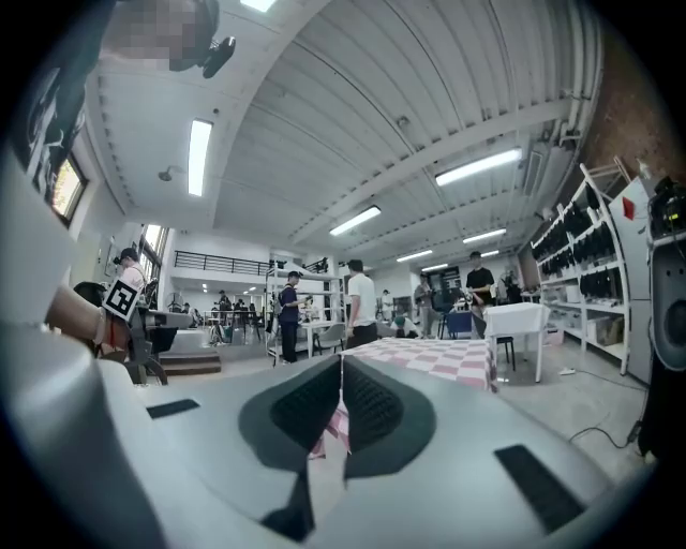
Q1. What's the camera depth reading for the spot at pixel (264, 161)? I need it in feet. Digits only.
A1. 5.8

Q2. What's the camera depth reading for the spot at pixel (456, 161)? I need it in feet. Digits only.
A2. 6.1

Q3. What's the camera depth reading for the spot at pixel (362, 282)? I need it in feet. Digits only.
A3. 5.7

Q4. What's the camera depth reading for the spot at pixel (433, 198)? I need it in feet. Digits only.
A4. 9.3

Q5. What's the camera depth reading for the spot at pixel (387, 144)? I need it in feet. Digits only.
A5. 5.5

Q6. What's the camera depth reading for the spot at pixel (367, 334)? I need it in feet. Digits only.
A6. 5.4

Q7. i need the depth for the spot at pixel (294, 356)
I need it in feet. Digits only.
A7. 8.4

